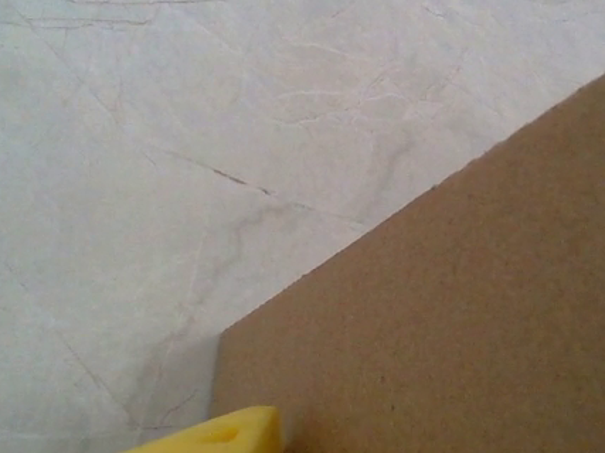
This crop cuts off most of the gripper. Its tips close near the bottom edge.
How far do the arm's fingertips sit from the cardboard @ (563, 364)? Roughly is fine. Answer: Approximately 5 centimeters.
